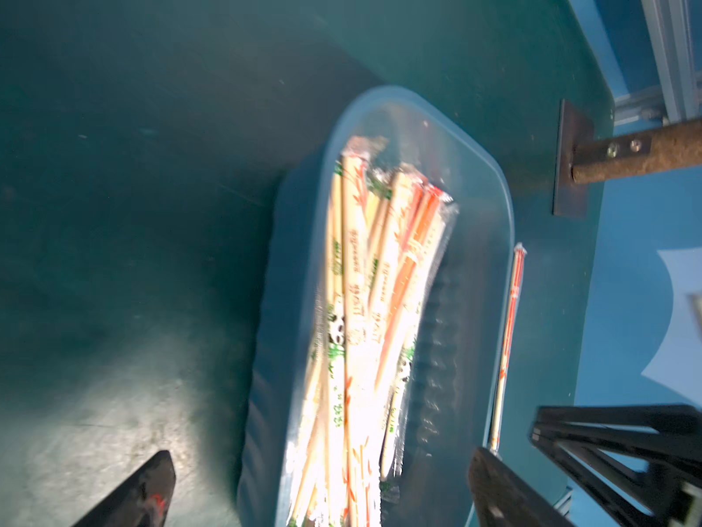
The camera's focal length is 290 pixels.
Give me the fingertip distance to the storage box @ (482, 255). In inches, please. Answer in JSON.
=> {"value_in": 6.6}
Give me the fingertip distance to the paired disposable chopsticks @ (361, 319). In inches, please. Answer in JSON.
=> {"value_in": 3.5}
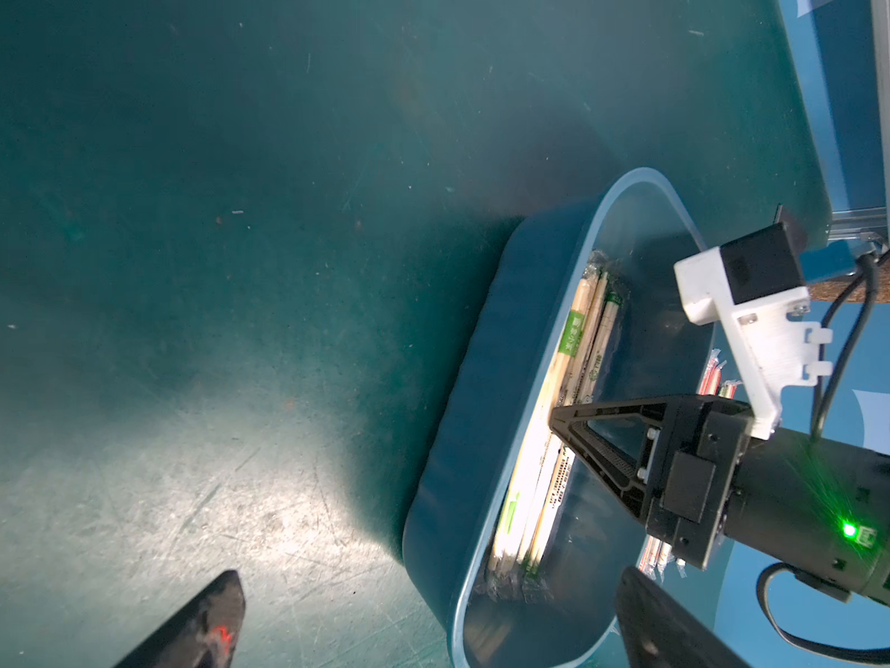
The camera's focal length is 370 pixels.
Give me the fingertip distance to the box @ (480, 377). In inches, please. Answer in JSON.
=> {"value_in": 3.9}
